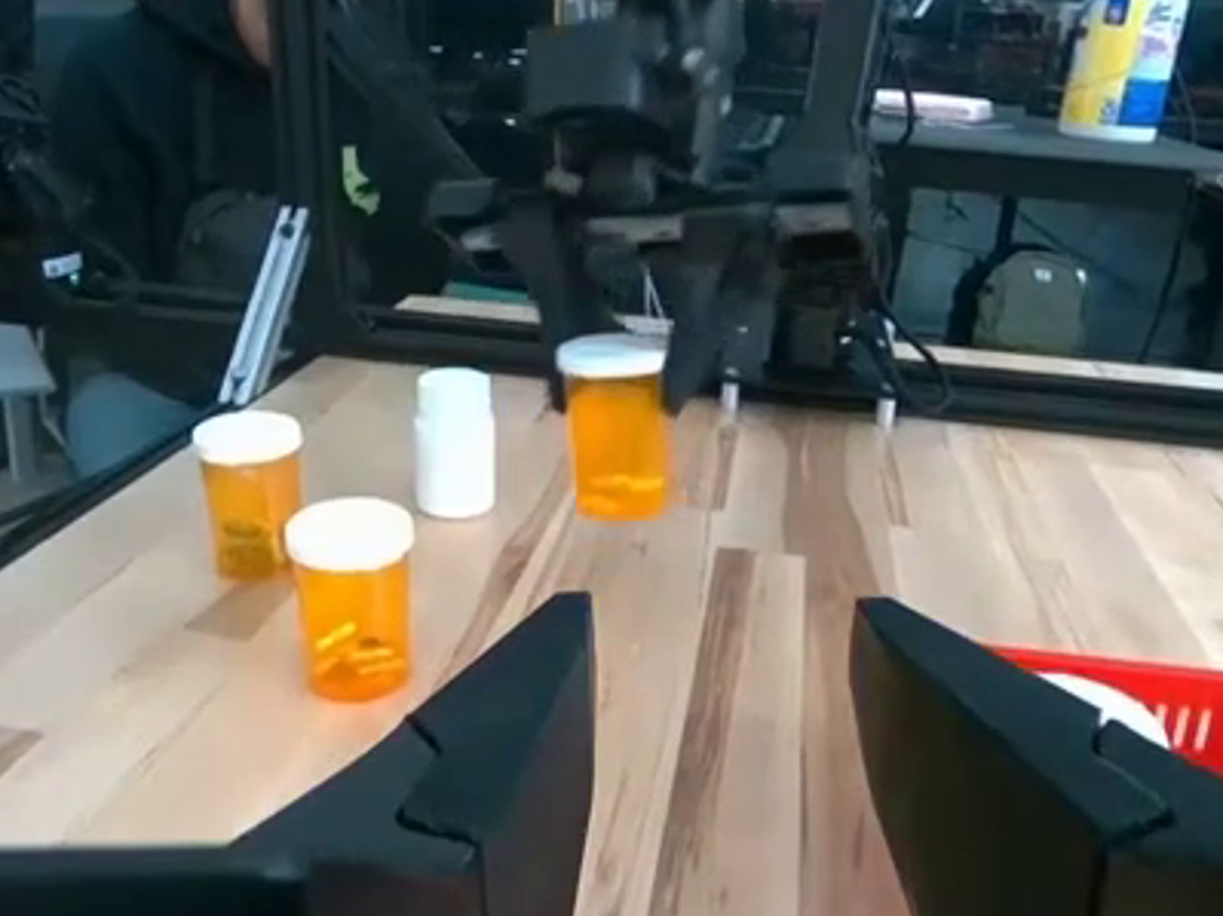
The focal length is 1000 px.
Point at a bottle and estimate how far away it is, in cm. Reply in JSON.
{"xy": [452, 393], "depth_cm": 49.6}
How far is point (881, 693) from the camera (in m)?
0.094
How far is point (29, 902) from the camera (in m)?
0.035
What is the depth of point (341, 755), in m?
0.349
